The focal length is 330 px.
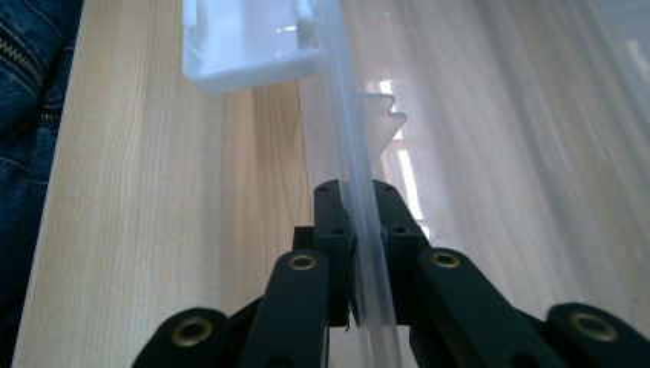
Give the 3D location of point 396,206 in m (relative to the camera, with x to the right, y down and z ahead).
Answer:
(0.019, 0.006, 0.089)

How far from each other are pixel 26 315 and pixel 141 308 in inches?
1.81

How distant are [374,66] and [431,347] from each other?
0.628 feet

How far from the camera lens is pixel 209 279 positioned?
0.523ft

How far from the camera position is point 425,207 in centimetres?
19.0

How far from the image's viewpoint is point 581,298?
0.183m

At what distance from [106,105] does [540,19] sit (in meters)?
0.317

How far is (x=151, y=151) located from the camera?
17.9 centimetres

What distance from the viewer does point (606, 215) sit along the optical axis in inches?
8.07

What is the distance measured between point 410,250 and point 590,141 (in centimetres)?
22.3

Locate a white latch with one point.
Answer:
(247, 46)

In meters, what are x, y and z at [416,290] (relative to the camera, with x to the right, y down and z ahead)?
(0.020, 0.024, 0.074)

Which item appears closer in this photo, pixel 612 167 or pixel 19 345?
pixel 19 345

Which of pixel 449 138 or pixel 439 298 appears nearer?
pixel 439 298

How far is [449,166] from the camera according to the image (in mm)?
202

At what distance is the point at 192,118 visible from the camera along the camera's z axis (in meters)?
0.189

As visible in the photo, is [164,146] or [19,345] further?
[164,146]

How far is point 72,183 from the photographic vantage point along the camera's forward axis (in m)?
0.166
